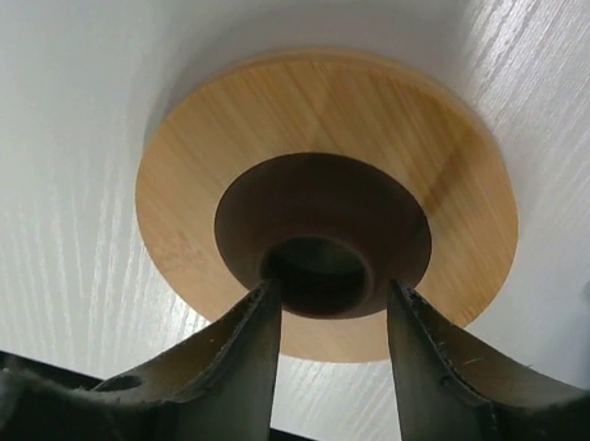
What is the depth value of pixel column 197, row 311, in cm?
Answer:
Looks like 19 centimetres.
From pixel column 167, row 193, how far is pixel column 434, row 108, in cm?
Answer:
My estimate is 8 centimetres.
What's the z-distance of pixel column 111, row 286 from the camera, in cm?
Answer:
20 centimetres, roughly.
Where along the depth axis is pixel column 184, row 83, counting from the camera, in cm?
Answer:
14 centimetres or so.
